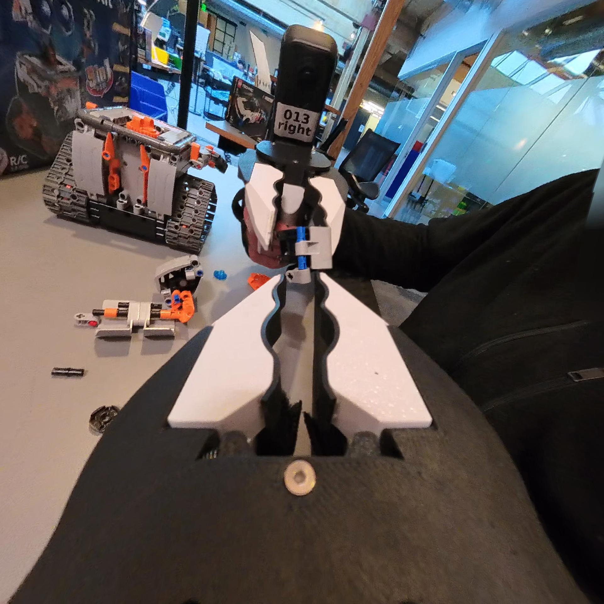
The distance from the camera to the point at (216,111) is 4.37 m.
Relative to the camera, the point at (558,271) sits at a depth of 0.24 m.
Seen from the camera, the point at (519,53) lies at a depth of 3.19 m.
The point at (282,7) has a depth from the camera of 4.79 m.
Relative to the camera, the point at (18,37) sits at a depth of 0.26 m.
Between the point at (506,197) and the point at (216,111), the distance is 4.60 m.
